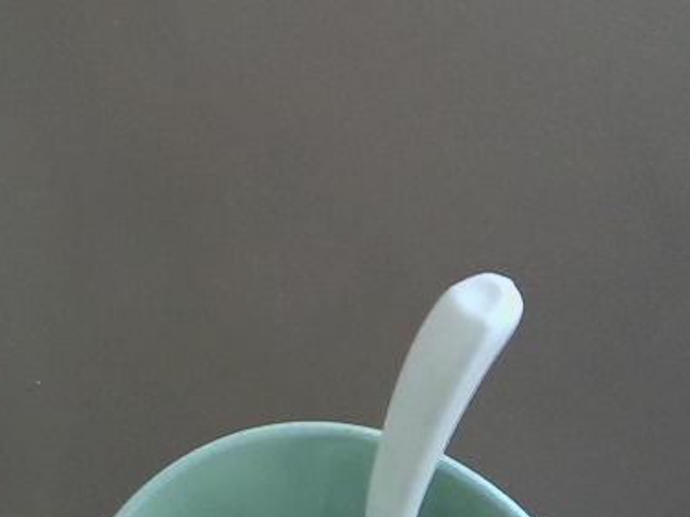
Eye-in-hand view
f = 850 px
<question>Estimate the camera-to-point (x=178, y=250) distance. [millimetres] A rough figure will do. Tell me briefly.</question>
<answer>Estimated at 277mm.</answer>
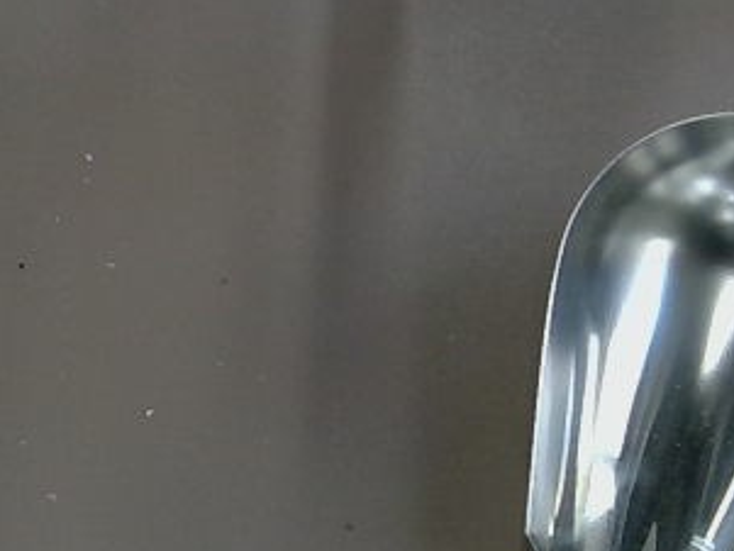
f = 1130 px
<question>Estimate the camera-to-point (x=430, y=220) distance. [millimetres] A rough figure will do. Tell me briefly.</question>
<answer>Estimated at 373mm.</answer>
